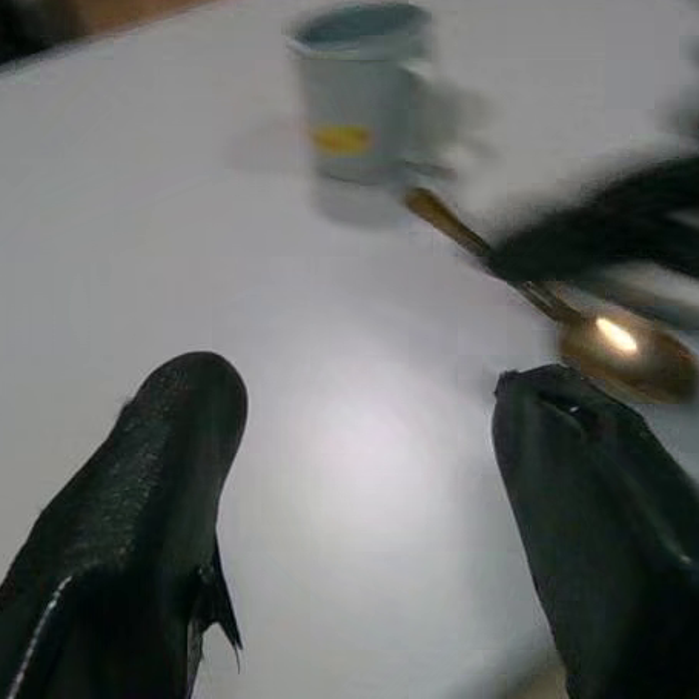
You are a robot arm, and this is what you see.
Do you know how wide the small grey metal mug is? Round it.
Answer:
My estimate is 0.07m.
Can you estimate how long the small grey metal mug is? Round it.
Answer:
around 0.11m
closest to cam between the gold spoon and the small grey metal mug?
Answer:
Should be the gold spoon.
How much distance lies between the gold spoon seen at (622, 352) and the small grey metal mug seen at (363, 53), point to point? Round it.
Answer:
Roughly 0.19m.
